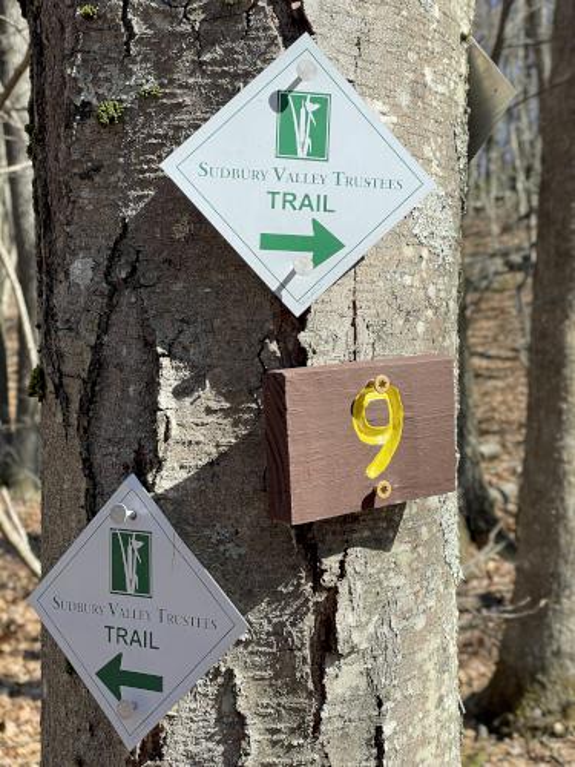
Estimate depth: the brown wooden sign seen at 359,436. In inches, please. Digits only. 29.6
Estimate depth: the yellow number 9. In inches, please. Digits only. 30.0
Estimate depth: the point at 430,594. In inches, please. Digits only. 32.1
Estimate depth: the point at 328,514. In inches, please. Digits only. 29.2
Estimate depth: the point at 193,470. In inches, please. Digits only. 30.0
